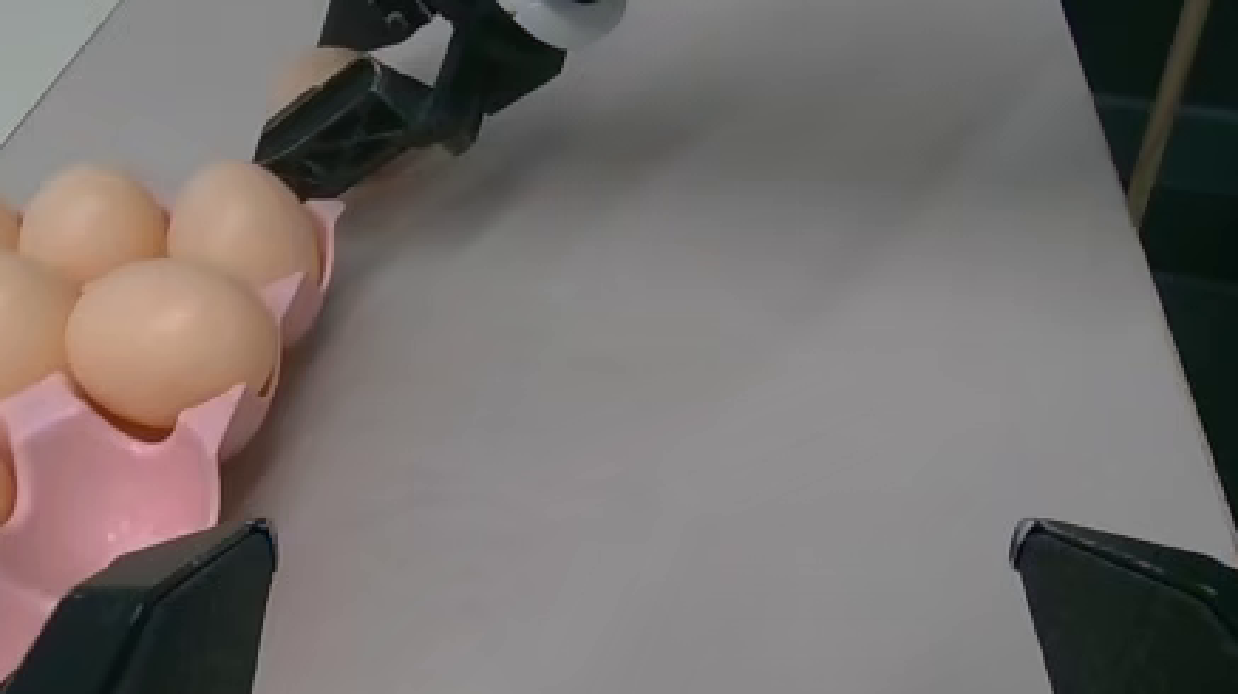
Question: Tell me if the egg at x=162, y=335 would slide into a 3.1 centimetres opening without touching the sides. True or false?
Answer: false

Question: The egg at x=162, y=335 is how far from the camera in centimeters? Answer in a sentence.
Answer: The distance from the camera to the egg at x=162, y=335 comes out to 25.0 centimetres.

